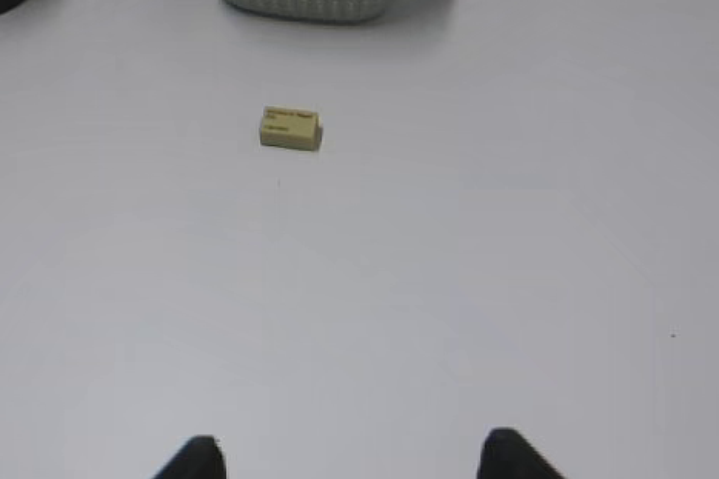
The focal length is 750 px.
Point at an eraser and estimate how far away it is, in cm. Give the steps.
Position in the image: (290, 130)
Edge pixels: (260, 125), (318, 132)
Size in the image = sqrt((318 - 260)**2 + (132 - 125)**2) = 58 px
Real size ~ 3.4 cm
Depth = focal length * real size / size in the image = 750 * 3.4 / 58 = 44.0 cm
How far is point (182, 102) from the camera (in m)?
0.46
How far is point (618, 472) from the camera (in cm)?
34.4
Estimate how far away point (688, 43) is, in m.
0.49
